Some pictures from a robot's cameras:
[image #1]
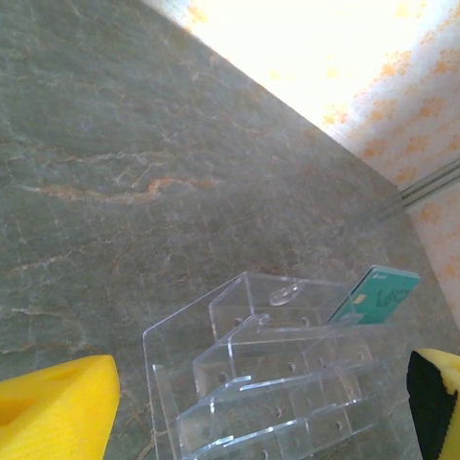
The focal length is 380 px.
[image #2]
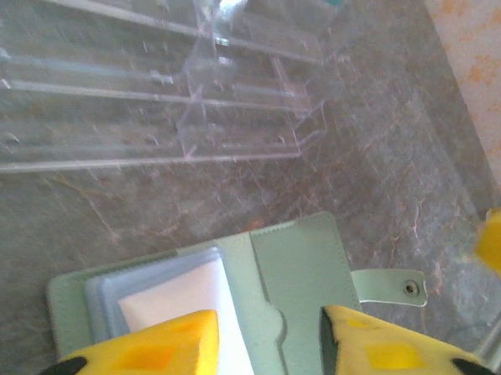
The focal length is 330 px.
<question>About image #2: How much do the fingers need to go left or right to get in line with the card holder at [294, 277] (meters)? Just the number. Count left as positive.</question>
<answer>-0.016</answer>
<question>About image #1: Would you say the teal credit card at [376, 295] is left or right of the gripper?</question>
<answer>right</answer>
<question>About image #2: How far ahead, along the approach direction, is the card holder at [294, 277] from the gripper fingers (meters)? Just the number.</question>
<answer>0.094</answer>
